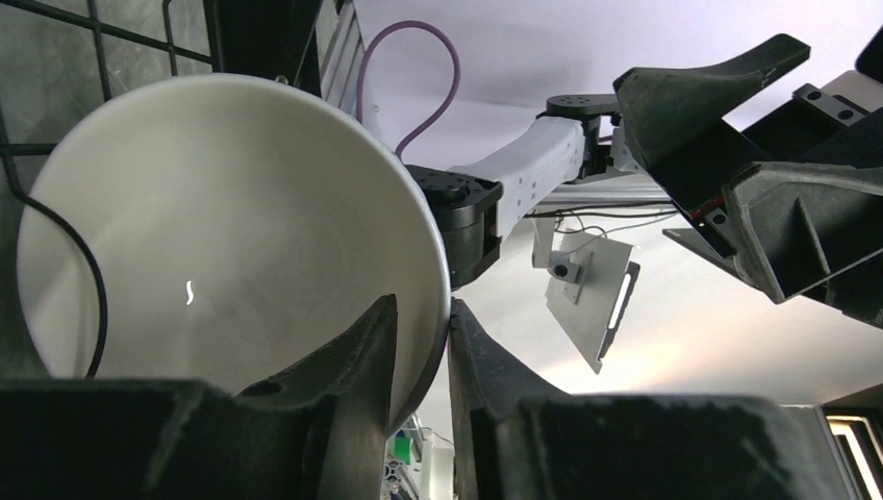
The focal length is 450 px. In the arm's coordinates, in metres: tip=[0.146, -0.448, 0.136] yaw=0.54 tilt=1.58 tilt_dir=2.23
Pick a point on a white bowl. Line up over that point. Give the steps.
White bowl: at (231, 195)
Spot straight below the gripper: (205, 317)
Offset right in the image ≈ -0.035 m (measured in the arm's xy plane; from this camera angle, the point appears right of the landing spot)
Offset up in the image ≈ 0.022 m
Image right, in the arm's axes = (cos(yaw), sin(yaw)) = (cos(0.54), sin(0.54)) = (0.858, 0.514)
Image up, in the arm's axes = (-sin(yaw), cos(yaw)) = (-0.514, 0.858)
Move = offset right · image right + offset up · image up = -0.035 · (0.858, 0.514) + 0.022 · (-0.514, 0.858) = (-0.041, 0.001) m
Goal = tip + move = (0.146, -0.448) + (-0.041, 0.001) = (0.105, -0.447) m
Length of the move = √((-0.041)² + 0.001²) = 0.041 m
Lined up to begin with (within 0.02 m)? 0.041 ≥ 0.02, so no
